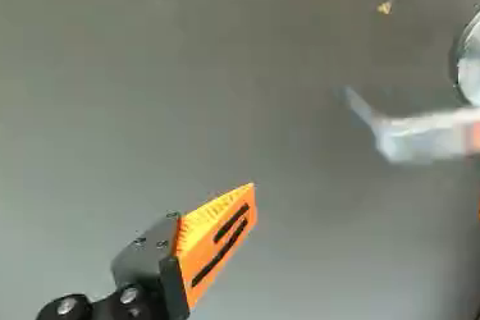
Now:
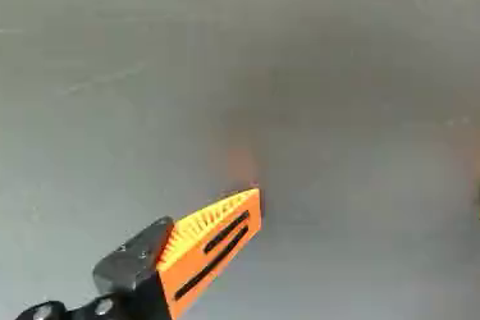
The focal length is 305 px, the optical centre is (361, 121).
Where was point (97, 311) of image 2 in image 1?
on the gripper
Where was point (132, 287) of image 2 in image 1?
on the gripper
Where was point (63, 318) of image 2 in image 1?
on the gripper
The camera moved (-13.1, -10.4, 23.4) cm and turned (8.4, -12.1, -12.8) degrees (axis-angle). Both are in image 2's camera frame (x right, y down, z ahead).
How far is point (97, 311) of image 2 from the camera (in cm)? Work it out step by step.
Same point in image 1: it moves with the camera, so can't triangulate
Estimated depth ≈ 9.5 cm
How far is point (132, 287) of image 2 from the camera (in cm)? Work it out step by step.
Same point in image 1: it moves with the camera, so can't triangulate
Estimated depth ≈ 10.0 cm
